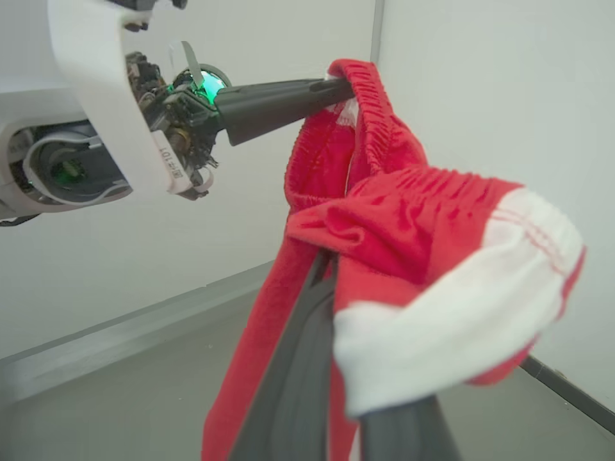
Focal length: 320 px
Is the spot at (481,16) more than 1000 millimetres from where the picture was taken? (Y/N)
Answer: N.
dist the spot at (508,141) to the spot at (222,49)? [millimeters] Tell me briefly.
Answer: That's roughly 622 millimetres.
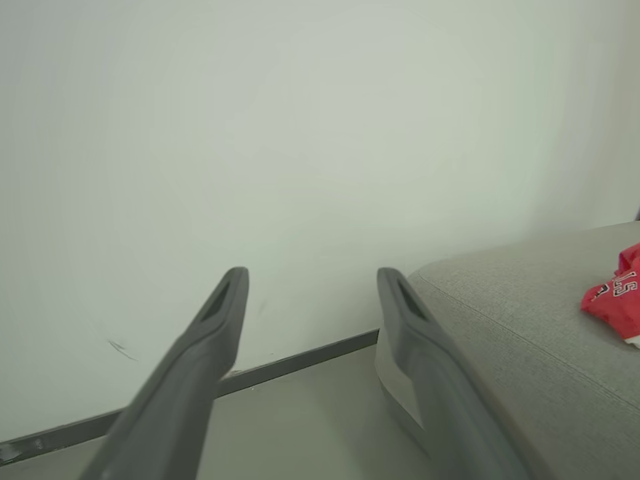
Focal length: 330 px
Is the spot at (521,219) more than 700 millimetres from where the picture was taken? (Y/N)
Answer: Y.
dist the spot at (615,175) to the spot at (109,35)? [millimeters] Tell me briefly.
Answer: That's roughly 1637 millimetres.
